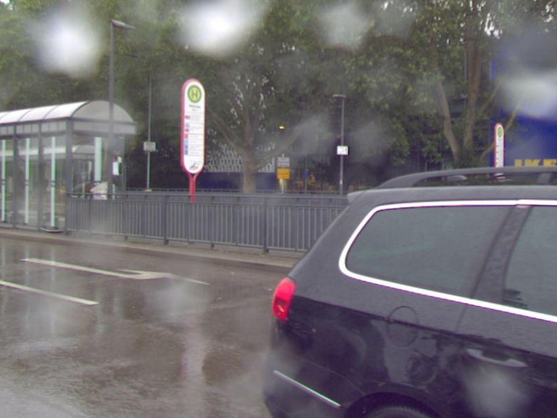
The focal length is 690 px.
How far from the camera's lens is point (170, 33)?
42.4m

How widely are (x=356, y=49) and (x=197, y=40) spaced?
12.4 metres

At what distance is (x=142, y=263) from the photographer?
1198 centimetres

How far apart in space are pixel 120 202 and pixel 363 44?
20.2m

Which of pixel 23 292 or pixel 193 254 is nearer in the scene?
pixel 23 292

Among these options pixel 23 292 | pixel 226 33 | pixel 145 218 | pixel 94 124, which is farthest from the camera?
pixel 226 33

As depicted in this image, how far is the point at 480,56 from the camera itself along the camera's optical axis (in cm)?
3526

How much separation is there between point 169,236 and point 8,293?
4.44 metres

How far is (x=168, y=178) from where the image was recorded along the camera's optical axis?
244 feet

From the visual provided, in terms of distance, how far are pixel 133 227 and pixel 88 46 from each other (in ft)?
95.7

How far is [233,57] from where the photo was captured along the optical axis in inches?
1819

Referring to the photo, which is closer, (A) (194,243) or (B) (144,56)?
(A) (194,243)

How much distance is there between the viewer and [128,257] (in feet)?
43.0

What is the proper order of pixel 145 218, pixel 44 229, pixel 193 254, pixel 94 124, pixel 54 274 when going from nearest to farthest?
pixel 54 274, pixel 193 254, pixel 145 218, pixel 94 124, pixel 44 229

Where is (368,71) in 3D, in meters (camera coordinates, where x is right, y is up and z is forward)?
(4.56, 6.69, 34.30)

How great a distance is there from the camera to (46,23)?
4686 cm

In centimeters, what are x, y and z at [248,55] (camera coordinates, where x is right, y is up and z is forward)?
(-166, 861, 3976)

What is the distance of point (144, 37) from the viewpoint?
44582mm

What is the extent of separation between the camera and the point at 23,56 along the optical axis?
54.9m

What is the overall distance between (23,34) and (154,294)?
1914 inches

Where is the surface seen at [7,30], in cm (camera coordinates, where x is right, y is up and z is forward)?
(-2159, 1397, 5736)

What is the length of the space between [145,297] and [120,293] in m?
1.15

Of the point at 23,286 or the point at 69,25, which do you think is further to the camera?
the point at 69,25
